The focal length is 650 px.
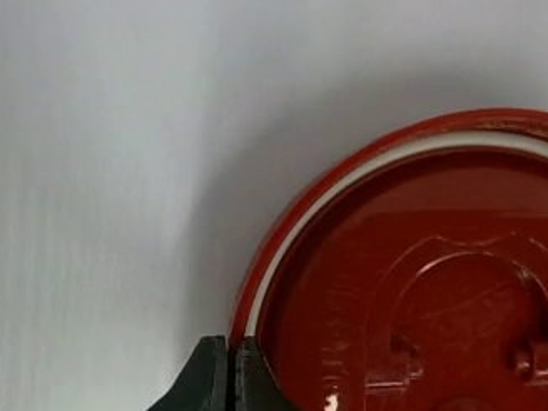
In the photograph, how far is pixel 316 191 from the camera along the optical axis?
0.143 metres

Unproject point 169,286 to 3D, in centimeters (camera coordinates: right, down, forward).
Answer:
(-2.5, 1.9, 15.4)

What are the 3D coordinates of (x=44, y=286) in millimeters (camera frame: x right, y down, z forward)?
(-53, 19, 146)

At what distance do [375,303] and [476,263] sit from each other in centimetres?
2.5

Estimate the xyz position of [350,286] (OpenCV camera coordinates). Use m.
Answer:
(0.017, 0.018, 0.146)

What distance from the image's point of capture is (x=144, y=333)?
0.154 m

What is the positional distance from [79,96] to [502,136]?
0.307ft

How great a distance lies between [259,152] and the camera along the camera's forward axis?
15.3 cm

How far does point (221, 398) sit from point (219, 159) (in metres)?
0.064

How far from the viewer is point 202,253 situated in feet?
0.507

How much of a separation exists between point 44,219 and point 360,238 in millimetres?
71

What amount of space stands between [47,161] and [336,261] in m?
0.067

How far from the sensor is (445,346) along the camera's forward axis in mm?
150

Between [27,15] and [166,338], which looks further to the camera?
[166,338]

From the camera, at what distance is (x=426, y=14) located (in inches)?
6.16

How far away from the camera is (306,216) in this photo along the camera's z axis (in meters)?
0.145

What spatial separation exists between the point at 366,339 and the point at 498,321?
0.031 metres

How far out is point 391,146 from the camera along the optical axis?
0.145m

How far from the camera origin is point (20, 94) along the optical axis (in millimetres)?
137
